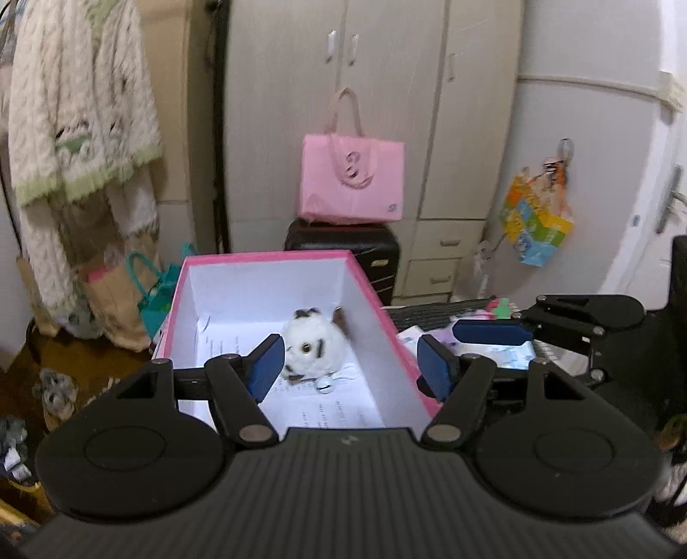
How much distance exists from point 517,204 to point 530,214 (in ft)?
0.282

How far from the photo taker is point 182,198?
1076 millimetres

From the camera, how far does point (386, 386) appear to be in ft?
0.988

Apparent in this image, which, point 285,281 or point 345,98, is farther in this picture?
point 345,98

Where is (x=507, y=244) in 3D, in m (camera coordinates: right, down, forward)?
(0.649, -0.090, 1.186)

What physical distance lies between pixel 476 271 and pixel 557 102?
767 millimetres

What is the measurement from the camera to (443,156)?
1.102m

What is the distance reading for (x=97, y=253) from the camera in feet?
3.320

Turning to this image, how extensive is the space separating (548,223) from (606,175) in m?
0.243

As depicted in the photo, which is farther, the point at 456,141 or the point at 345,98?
the point at 456,141

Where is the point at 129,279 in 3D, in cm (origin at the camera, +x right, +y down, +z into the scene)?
(-69.3, 4.1, 85.5)

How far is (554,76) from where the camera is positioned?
2.633 ft

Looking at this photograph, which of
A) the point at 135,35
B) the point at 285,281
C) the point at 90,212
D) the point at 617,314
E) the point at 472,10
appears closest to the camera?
the point at 617,314

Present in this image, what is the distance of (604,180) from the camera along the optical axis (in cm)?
67.2

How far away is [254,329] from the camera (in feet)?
1.350

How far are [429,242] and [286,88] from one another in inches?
31.91

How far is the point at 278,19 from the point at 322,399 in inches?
39.09

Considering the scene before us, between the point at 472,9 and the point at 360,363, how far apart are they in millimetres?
1199

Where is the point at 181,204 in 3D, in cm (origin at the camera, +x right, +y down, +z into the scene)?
(-62.5, -23.2, 108.6)

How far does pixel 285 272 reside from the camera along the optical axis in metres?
0.393

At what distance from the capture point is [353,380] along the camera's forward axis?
0.362m

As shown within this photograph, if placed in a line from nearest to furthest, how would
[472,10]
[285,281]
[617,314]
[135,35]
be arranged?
[617,314] → [285,281] → [135,35] → [472,10]
